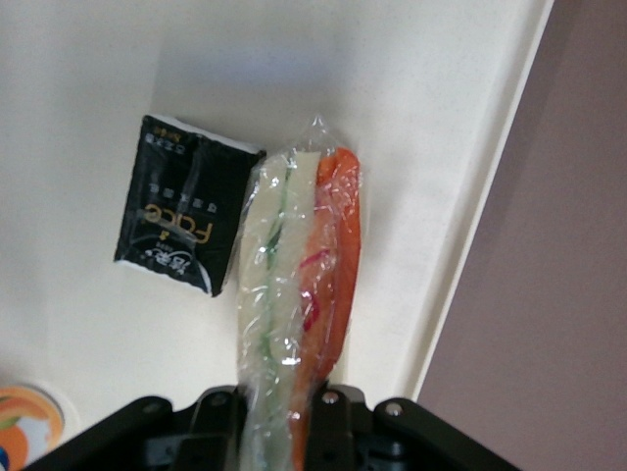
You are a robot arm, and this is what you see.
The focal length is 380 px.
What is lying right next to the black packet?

A long, clear-wrapped item

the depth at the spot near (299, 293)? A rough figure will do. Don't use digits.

one hundred thirty-three millimetres

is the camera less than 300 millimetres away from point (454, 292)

yep

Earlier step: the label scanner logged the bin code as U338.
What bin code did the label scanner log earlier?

The label scanner logged the bin code U338.

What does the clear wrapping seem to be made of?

Thin, clear plastic

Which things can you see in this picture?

A black packet with gold lettering, a long pale-and-orange item in clear wrap, part of a round orange-and-white item, a white surface with a raised edge, and black gripper fingers.

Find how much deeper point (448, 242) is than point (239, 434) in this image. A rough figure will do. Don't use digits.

ninety-seven millimetres

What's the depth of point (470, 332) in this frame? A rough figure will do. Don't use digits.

two hundred eighteen millimetres

